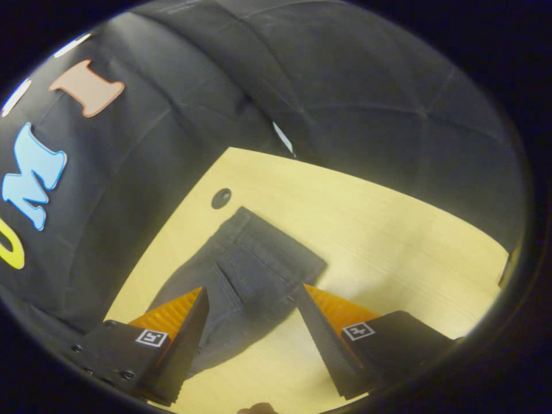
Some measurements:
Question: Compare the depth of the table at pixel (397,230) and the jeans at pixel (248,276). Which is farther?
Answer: The jeans lies farther out.

